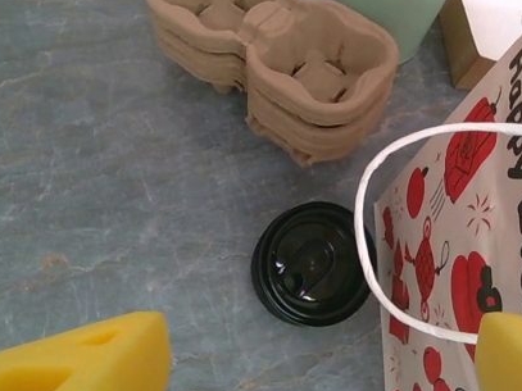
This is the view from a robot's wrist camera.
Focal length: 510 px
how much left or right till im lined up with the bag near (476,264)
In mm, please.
right by 77

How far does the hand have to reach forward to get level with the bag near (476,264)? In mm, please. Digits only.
133

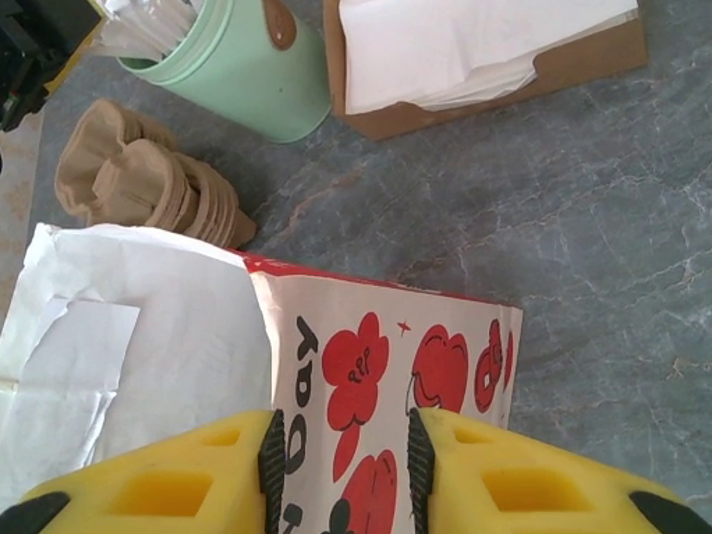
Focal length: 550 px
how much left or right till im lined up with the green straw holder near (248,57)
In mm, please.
left by 70

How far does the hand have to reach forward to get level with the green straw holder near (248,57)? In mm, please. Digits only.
341

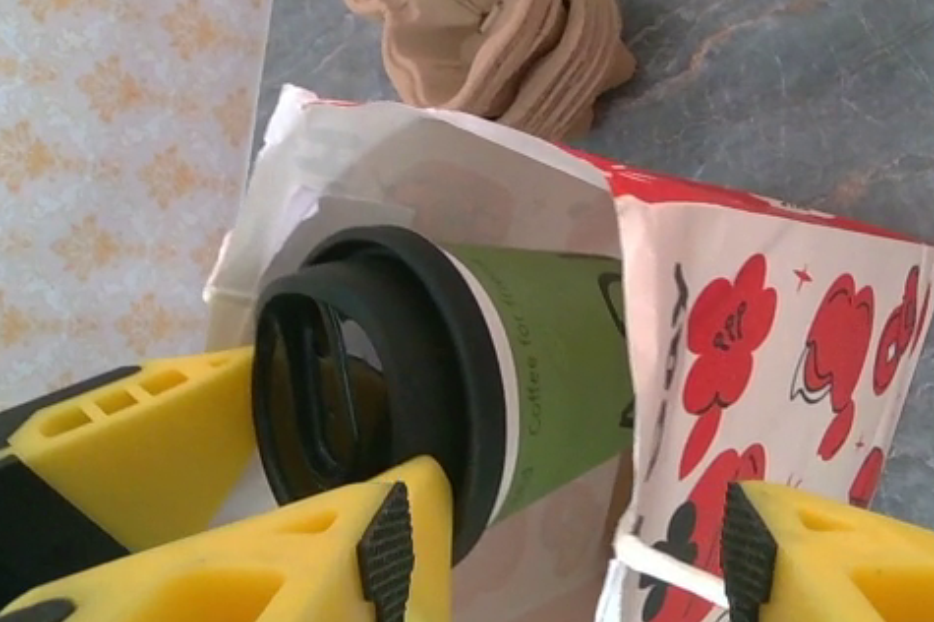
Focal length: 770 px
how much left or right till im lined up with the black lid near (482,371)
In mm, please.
left by 18

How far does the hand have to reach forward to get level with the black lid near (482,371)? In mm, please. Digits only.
68

